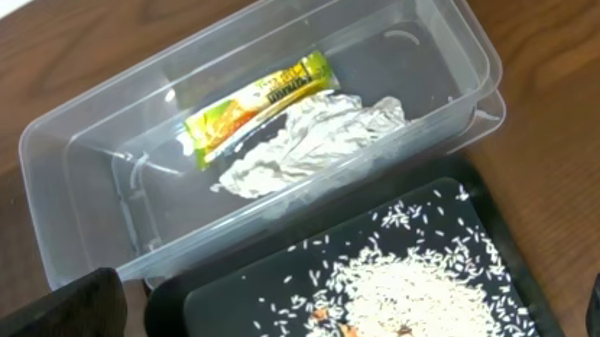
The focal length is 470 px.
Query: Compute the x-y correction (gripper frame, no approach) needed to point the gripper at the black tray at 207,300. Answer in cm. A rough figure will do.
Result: 12cm left; 20cm down
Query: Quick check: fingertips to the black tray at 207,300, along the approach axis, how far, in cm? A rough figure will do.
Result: 22cm
